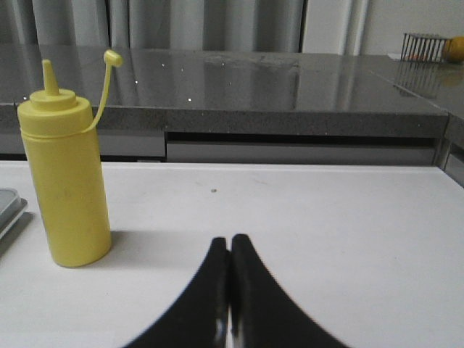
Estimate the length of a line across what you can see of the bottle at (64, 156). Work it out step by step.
True size ~ 17.7 cm
Opposite edges: (58, 264), (69, 90)
Size in the image = sqrt((69 - 58)**2 + (264 - 90)**2) = 174 px
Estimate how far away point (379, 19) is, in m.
1.11
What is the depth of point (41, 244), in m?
0.40
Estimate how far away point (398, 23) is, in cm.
111.2
